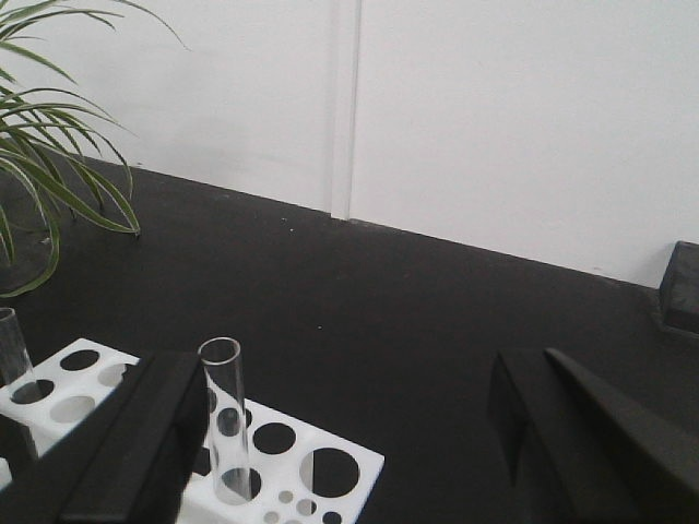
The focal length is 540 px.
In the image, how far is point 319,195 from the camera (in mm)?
828

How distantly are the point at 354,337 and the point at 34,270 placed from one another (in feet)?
1.268

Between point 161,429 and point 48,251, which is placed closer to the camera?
point 161,429

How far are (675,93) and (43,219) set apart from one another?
798 mm

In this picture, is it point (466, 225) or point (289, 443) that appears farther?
point (466, 225)

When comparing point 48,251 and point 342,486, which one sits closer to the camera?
point 342,486

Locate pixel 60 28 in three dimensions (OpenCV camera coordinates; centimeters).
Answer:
(-48.4, -36.6, 91.7)

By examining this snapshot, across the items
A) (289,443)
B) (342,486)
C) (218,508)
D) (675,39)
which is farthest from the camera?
(675,39)

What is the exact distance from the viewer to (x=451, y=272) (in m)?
0.680

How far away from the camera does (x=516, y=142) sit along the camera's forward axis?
67.3 cm

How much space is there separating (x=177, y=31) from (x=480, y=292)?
1.938 ft

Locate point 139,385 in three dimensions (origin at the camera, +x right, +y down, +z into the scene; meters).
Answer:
(-0.038, 0.025, 0.098)

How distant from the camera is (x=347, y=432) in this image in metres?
0.433

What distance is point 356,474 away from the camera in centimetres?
39.2

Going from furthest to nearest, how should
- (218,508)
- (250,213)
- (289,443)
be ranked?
(250,213)
(289,443)
(218,508)

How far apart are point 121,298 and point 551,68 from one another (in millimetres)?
547

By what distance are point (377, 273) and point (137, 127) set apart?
1.753ft

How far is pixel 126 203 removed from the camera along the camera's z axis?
0.736 meters

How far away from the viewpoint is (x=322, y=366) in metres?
0.506

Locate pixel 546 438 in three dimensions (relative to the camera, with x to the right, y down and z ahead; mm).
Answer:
(32, 31, 87)

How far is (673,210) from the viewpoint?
62.8 centimetres

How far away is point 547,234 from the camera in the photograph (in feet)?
2.299

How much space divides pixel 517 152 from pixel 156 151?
60.2 centimetres
